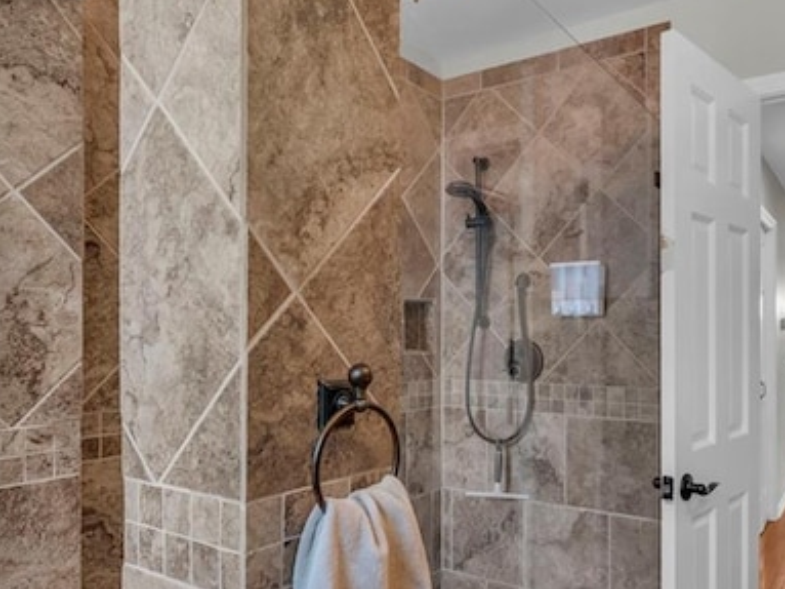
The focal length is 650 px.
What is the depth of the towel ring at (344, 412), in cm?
84.4
